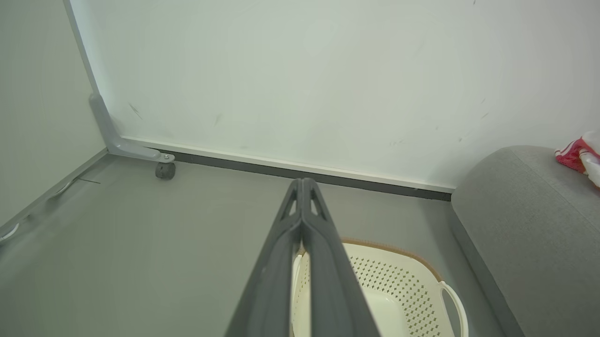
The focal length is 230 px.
- Which object lies further away from the lens, the spot at pixel (x=399, y=31) or the spot at pixel (x=550, y=259)?
A. the spot at pixel (x=550, y=259)
B. the spot at pixel (x=399, y=31)
- B
- Could you check if the spot at pixel (x=441, y=259) is closer to the camera than 100 centimetres?
A. No
B. Yes
- B
- The spot at pixel (x=161, y=229) to the spot at pixel (x=550, y=259), how far?
A. 124.0 centimetres
B. 62.3 centimetres
C. 174.8 centimetres
D. 87.9 centimetres
- D
- Taking depth into account, what's the distance between the spot at pixel (x=535, y=284) and the spot at pixel (x=441, y=259)?
A. 25.4 centimetres
B. 71.6 centimetres
C. 42.7 centimetres
- A
